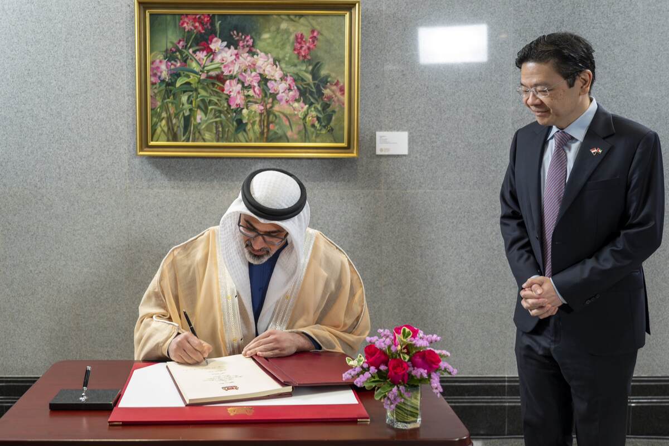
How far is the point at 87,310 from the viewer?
130 inches

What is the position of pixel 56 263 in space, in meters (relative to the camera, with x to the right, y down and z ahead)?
(-1.47, 0.22, 3.27)

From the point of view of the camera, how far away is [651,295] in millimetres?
3359

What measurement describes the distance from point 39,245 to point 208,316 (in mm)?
1487

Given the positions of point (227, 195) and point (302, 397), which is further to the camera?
point (227, 195)

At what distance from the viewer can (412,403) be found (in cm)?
155

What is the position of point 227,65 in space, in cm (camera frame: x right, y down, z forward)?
(-54, -80, 314)

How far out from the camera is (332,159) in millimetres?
3256

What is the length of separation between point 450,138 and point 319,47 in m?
0.83

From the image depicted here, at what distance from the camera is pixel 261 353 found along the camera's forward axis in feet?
6.50

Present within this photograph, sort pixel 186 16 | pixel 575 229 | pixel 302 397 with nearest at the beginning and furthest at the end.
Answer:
pixel 302 397 < pixel 575 229 < pixel 186 16

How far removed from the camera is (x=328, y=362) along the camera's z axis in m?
1.95

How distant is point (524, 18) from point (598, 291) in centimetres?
163

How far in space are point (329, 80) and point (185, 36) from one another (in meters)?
0.76

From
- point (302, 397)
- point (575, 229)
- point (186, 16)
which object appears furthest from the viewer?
point (186, 16)

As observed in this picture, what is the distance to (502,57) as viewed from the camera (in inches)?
127

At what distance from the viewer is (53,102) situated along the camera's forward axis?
3191mm

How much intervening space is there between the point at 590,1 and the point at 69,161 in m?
2.83

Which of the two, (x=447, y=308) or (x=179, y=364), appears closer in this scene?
(x=179, y=364)

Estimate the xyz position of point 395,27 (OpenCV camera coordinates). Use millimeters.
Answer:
(316, -1011, 3193)

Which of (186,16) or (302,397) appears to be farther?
(186,16)

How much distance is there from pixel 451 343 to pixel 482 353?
0.59 ft

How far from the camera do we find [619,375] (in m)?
2.26
